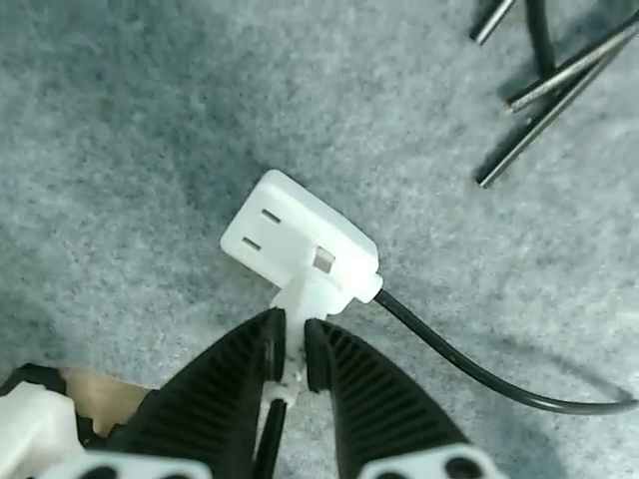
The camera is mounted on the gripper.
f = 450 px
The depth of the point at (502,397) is 16.5 centimeters.
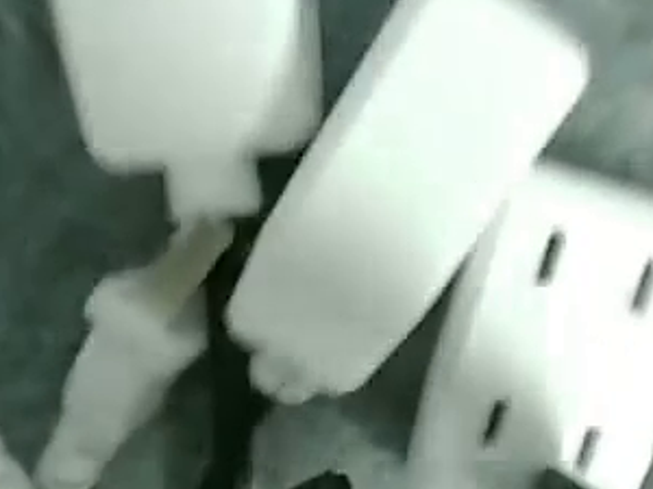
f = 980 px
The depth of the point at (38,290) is 14.9 centimeters.
